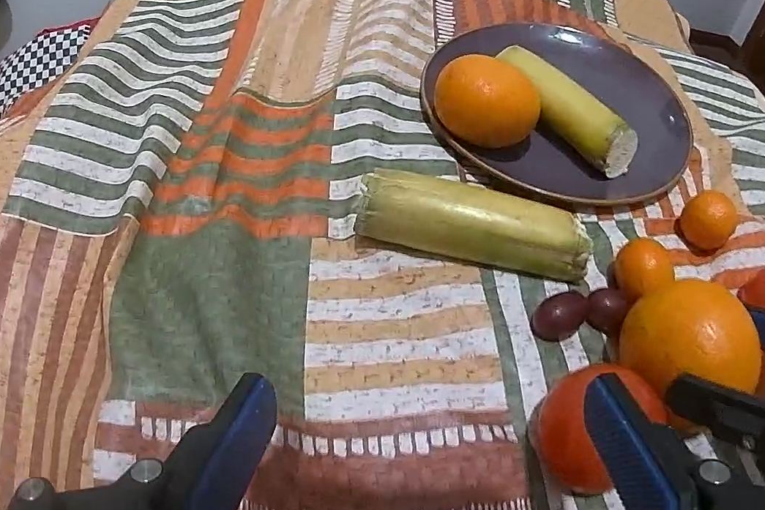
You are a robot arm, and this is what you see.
the blanket at pixel column 147, row 233 depth from viewpoint: 20.7 cm.
the big orange at pixel column 485, row 102 measured width: 6.2 cm.
